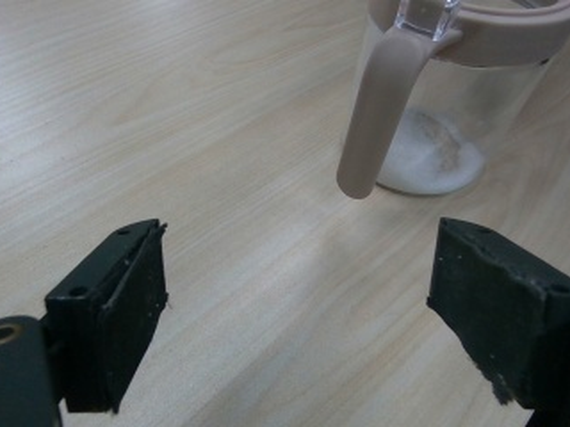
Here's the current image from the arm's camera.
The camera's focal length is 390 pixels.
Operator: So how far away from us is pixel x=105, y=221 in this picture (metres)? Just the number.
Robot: 0.179
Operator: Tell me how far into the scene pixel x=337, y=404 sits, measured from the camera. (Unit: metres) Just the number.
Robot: 0.138
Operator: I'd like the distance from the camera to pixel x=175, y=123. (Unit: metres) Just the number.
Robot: 0.226
